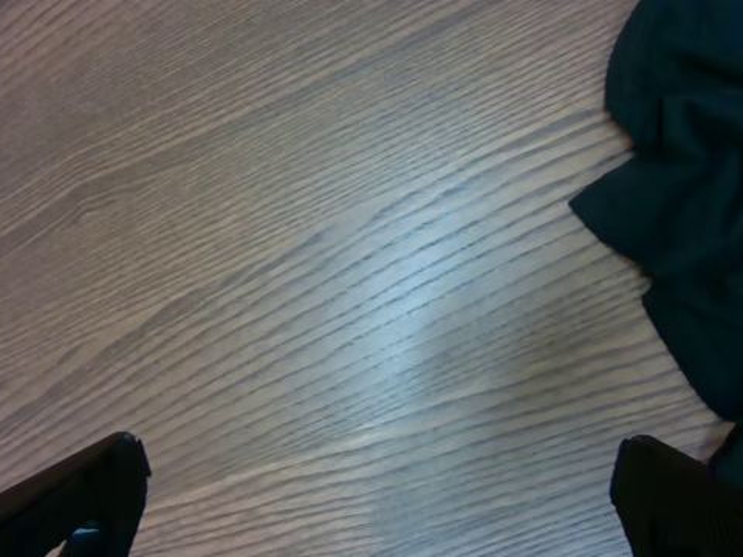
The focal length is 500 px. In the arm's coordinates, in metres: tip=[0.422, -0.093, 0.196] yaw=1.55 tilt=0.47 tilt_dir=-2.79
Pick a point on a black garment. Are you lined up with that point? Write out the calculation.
Black garment: pixel (736, 208)
Going straight down, the gripper lands at: (443, 337)
Offset right in the picture ≈ 0.145 m
Offset up in the picture ≈ 0.070 m
Picture right, in the arm's axes = (cos(yaw), sin(yaw)) = (cos(1.55), sin(1.55)) = (0.021, 1.000)
Picture up, in the arm's axes = (-sin(yaw), cos(yaw)) = (-1.000, 0.021)
Move = offset right × picture right + offset up × picture up = 0.145 × (0.021, 1.000) + 0.070 × (-1.000, 0.021) = (-0.067, 0.146) m
New position = tip + move = (0.422, -0.093) + (-0.067, 0.146) = (0.355, 0.053) m
Distance to move = √((-0.067)² + 0.146²) = 0.161 m
Lined up (within 0.02 m)? 0.161 ≥ 0.02, so no
